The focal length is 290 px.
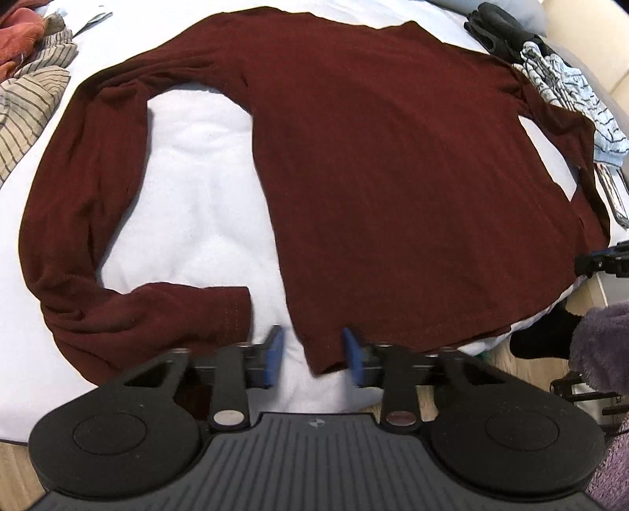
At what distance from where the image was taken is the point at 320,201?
0.188 metres

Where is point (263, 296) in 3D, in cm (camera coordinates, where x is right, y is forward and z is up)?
(-3.1, 17.0, -1.9)

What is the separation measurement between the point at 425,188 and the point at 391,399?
184 millimetres

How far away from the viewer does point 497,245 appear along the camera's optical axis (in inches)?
8.34

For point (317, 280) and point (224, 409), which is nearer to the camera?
point (224, 409)

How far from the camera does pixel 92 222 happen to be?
0.482 ft

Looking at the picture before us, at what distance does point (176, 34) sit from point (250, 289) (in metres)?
0.363

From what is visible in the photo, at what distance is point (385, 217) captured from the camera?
0.636 ft

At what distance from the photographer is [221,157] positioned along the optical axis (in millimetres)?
200

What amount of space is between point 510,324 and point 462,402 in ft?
0.571

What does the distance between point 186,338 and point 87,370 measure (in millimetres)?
65

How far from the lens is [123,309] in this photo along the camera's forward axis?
132mm

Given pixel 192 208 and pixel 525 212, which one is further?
pixel 525 212

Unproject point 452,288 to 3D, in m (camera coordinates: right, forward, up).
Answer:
(0.094, 0.189, -0.018)

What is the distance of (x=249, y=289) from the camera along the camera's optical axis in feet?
0.556

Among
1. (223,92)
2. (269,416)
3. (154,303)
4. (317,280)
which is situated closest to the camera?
(269,416)

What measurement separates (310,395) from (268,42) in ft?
1.106

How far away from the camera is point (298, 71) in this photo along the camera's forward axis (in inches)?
9.33

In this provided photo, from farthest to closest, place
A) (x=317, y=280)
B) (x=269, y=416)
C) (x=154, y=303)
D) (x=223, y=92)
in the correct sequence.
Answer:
(x=223, y=92) > (x=317, y=280) > (x=154, y=303) > (x=269, y=416)

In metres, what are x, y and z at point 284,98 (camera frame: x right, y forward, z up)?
(-0.027, 0.217, 0.137)

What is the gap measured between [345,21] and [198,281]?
0.442 meters

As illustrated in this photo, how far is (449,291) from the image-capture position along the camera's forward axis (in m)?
0.187
